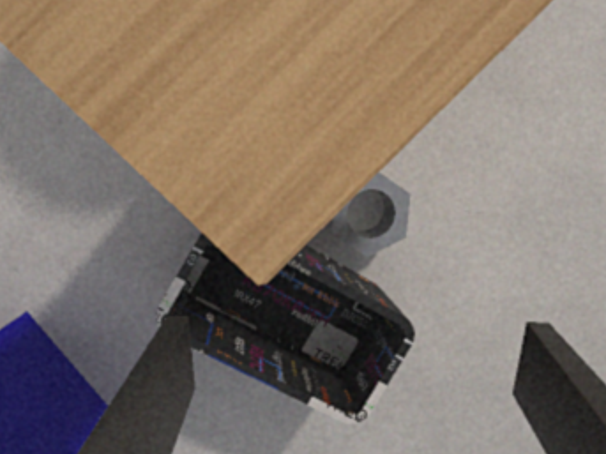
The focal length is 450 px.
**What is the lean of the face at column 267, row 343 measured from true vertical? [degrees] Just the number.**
1

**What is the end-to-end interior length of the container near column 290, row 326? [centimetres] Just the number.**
8.1

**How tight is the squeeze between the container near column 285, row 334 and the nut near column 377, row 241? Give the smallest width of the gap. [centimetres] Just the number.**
1.0

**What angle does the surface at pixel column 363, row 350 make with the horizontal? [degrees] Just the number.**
90

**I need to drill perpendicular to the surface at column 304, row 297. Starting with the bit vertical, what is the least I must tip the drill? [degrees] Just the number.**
0

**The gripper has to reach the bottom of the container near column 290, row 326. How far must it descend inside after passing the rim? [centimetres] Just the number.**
3.9

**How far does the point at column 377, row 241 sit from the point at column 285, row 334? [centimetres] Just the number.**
6.0

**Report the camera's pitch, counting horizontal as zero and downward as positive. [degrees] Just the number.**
78

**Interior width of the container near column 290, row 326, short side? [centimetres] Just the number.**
3.9

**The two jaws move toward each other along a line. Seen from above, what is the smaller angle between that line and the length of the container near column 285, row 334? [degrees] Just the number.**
30

